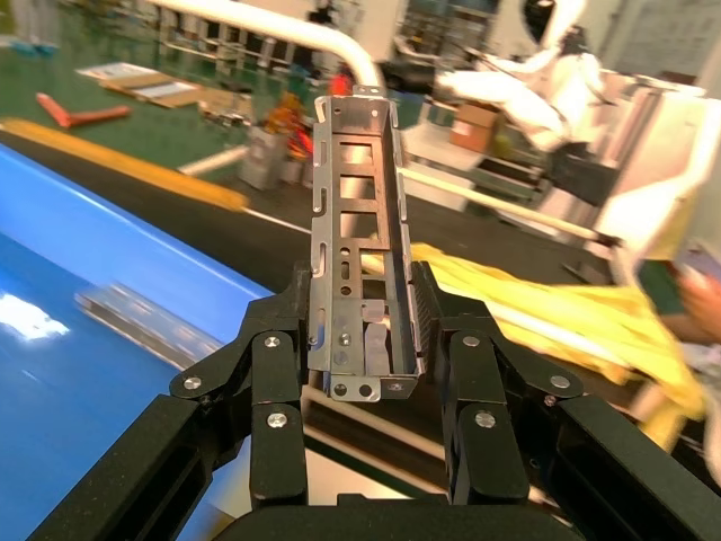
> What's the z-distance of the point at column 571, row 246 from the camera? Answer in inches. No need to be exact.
57 inches
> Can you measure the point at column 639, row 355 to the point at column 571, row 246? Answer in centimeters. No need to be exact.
60 centimeters
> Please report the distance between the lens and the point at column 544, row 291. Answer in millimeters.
1029 millimeters
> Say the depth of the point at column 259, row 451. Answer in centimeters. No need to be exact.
9 centimeters
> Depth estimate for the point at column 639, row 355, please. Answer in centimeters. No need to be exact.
89 centimeters
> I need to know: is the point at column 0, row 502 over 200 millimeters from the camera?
yes
